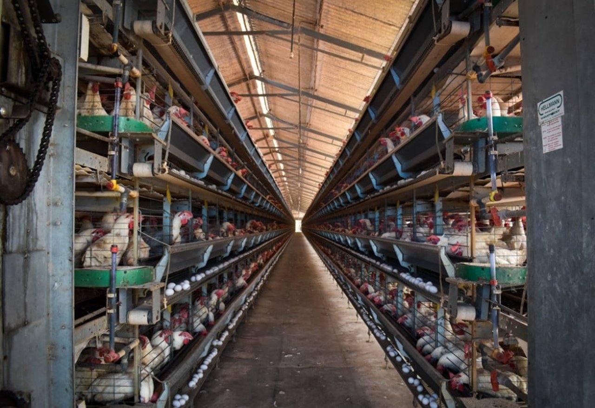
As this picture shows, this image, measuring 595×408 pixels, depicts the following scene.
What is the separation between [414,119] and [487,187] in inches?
37.8

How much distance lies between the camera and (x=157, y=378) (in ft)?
8.05

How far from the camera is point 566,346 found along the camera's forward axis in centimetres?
104

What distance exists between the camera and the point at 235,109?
469cm

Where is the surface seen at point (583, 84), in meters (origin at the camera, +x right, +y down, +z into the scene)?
(0.85, -0.36, 0.99)

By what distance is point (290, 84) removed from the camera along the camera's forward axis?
8.06 meters

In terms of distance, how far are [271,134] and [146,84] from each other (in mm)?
9703

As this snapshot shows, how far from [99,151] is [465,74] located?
265 centimetres

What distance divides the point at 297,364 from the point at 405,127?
2869mm

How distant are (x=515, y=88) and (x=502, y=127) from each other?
96 cm

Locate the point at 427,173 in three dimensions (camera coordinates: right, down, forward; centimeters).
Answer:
(98, -23, 252)

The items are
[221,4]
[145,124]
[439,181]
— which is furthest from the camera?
[221,4]

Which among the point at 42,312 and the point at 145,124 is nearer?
the point at 42,312

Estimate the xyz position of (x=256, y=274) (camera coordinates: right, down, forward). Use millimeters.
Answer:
(-887, 1535, 7262)

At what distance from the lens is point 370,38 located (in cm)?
521

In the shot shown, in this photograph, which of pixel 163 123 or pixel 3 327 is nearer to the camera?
pixel 3 327

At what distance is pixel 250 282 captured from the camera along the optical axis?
6.14 m

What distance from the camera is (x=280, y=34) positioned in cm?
567

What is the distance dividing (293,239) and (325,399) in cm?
2782

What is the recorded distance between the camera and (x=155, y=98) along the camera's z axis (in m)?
3.32

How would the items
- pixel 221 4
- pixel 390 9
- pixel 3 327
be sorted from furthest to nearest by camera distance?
pixel 221 4 > pixel 390 9 > pixel 3 327

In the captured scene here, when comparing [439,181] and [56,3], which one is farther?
[439,181]

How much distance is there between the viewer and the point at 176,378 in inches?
101
